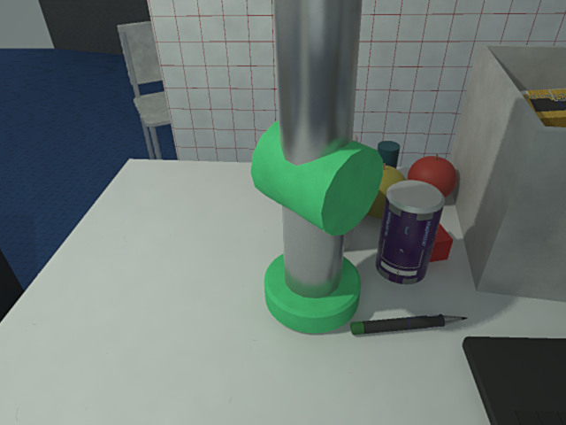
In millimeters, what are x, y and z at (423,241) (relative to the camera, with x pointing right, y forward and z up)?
(164, 487, -34)

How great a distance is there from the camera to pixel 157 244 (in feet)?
1.988

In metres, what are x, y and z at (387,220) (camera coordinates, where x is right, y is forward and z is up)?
(0.125, 0.494, -0.010)

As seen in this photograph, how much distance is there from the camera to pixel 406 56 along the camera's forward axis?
91.7 cm

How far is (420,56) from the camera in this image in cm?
91.5

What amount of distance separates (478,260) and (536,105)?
8.61 inches

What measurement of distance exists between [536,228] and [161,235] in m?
0.491

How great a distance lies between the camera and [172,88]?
39.75 inches

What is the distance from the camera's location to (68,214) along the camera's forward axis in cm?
225.9

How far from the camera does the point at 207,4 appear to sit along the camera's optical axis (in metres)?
0.891

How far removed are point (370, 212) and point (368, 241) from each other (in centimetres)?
4.5

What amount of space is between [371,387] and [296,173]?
232mm

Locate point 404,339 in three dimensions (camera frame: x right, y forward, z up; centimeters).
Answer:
(13.7, 46.8, -14.3)

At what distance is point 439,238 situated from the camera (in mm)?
552

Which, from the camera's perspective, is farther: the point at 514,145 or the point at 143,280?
the point at 143,280

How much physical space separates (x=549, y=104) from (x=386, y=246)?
287mm

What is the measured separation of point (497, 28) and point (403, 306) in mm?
684

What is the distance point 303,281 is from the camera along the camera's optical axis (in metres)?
0.459

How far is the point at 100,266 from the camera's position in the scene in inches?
22.51
